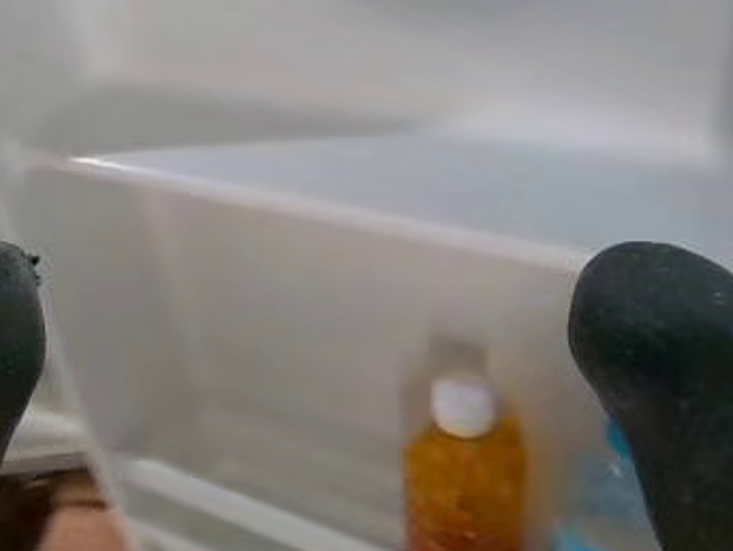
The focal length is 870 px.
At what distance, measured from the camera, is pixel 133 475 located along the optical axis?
540mm

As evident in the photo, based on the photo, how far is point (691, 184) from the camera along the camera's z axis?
32.8 cm

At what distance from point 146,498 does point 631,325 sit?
19.81 inches

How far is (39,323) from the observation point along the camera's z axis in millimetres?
99

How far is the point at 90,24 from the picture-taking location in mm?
390

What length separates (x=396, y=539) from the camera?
0.517m

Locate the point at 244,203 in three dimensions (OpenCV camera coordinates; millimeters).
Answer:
(-51, -30, 358)

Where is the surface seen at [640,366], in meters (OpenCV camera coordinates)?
(0.028, 0.009, 0.093)

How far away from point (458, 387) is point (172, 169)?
0.602ft

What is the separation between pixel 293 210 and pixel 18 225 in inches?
6.29

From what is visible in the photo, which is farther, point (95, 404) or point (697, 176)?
point (95, 404)

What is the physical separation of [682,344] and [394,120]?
29.2 cm

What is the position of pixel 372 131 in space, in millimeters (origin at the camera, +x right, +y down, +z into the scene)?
(2, -62, 373)

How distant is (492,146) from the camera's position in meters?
0.362

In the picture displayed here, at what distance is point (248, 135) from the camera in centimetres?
38.3

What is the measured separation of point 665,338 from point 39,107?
14.29 inches

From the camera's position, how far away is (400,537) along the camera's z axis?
0.514m

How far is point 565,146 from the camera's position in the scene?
1.166 feet

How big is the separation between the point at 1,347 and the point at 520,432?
1.302ft
